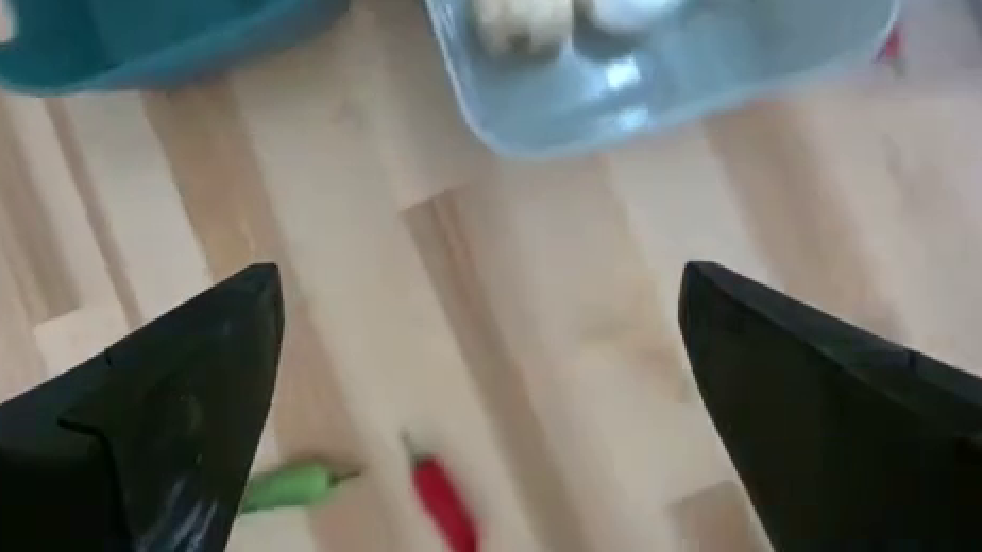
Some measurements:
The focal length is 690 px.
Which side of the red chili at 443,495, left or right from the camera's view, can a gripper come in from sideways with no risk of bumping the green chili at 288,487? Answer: right
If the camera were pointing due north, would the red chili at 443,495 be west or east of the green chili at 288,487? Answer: east
